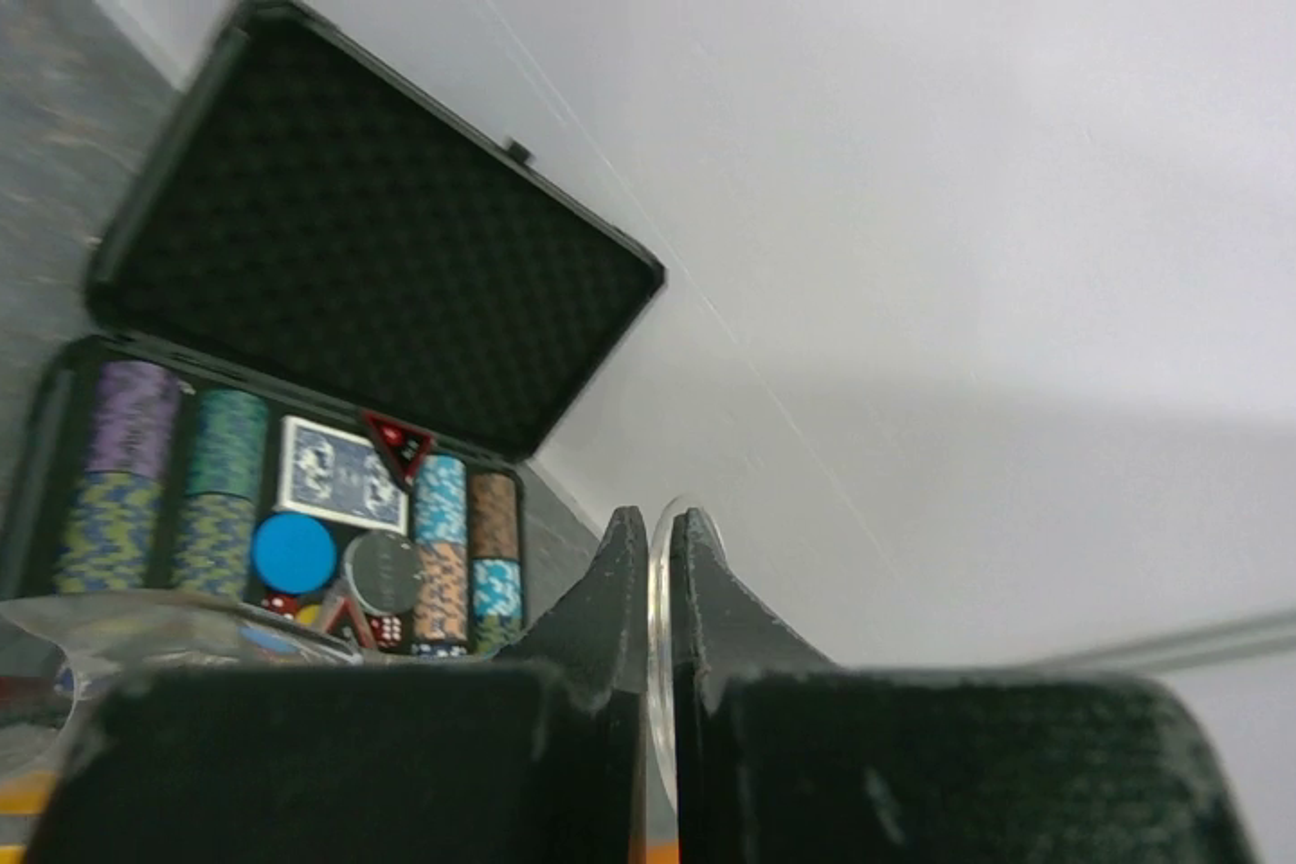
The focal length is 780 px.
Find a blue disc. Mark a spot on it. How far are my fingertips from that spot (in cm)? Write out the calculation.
Where the fingertips would meet: pixel (662, 522), depth: about 15.0 cm
Blue disc: pixel (290, 548), depth: about 47.0 cm
Forward = object depth - fingertip depth = 47.0 - 15.0 = 32.0 cm
Right of the fingertips: about -22.9 cm
Down from the fingertips: about 5.2 cm
Total distance = sqrt(forward^2 + right^2 + down^2) = sqrt(32.0^2 + (-22.9)^2 + 5.2^2) = 39.7 cm
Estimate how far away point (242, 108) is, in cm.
41.5
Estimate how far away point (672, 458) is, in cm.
75.7
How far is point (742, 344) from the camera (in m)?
0.669
